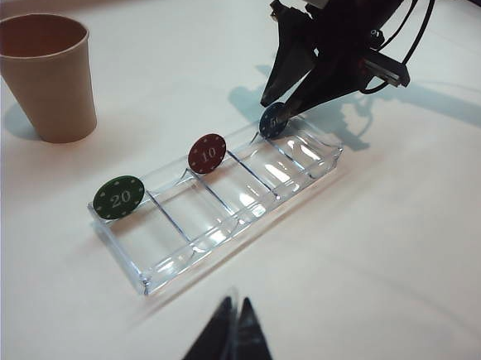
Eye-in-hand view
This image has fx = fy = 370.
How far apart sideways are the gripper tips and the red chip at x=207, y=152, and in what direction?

1.9 inches left, more or less.

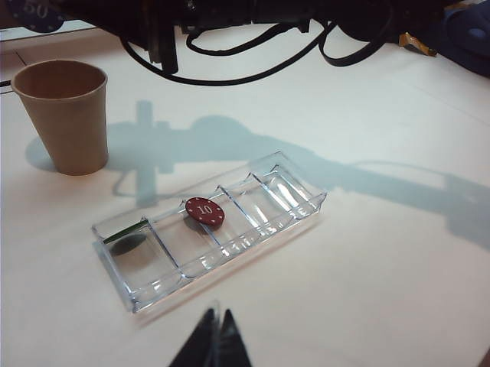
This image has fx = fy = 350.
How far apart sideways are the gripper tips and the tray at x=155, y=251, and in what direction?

2.9 inches left, more or less.

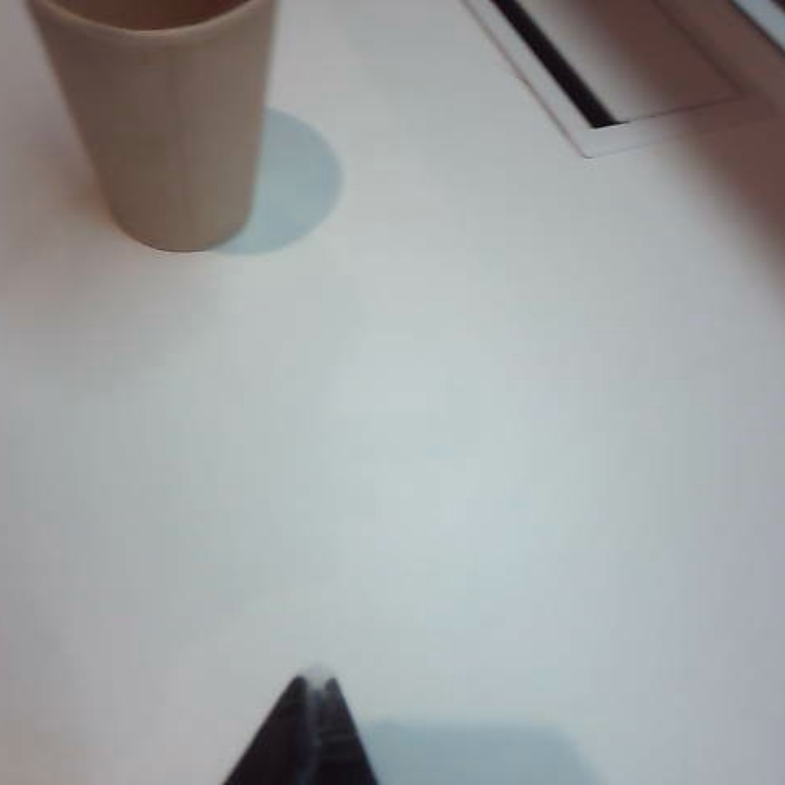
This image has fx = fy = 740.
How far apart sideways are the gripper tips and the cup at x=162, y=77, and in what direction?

2.2 inches left, more or less.

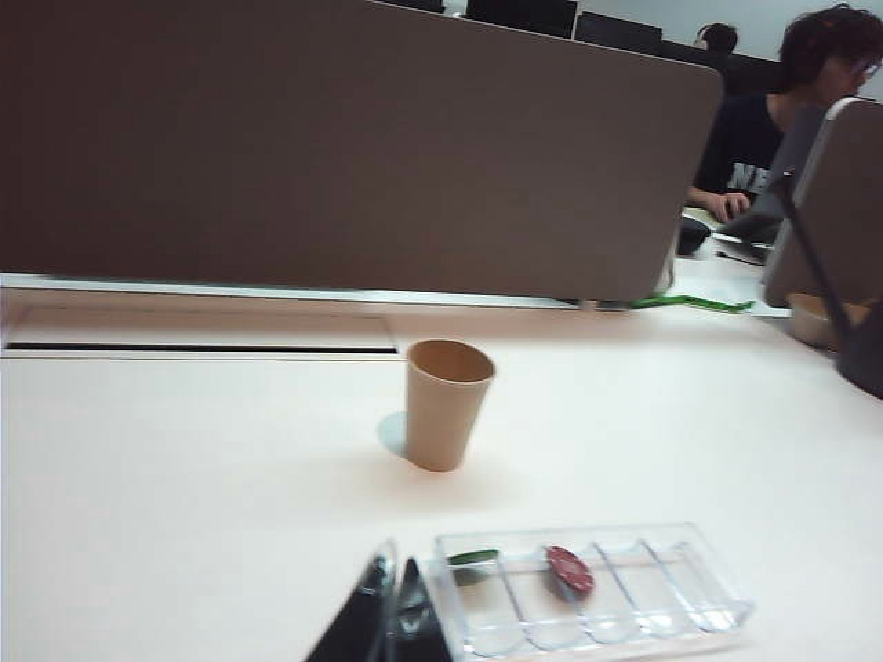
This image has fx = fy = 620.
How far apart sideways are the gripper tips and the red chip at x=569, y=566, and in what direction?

3.4 inches right, more or less.

